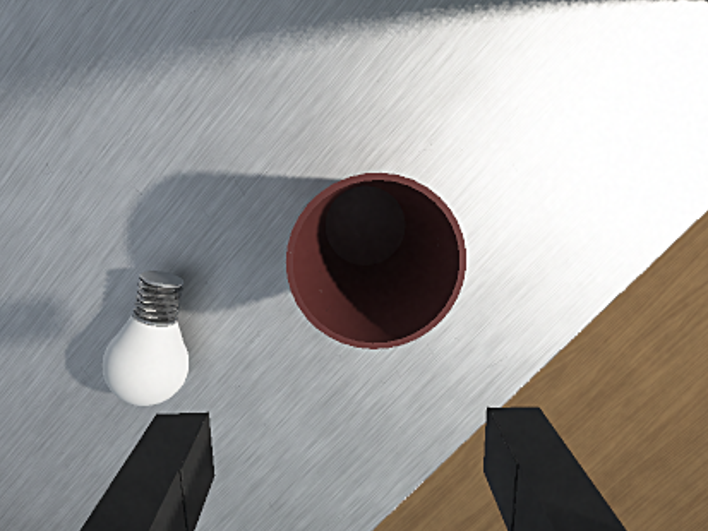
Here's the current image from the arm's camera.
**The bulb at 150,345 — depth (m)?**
0.326 metres

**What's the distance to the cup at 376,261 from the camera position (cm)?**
35.7 centimetres

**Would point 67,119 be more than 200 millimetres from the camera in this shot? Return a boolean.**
True

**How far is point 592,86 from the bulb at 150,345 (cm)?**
29.8 centimetres

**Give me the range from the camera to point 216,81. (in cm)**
33.5 centimetres

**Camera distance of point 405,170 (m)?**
0.349 metres

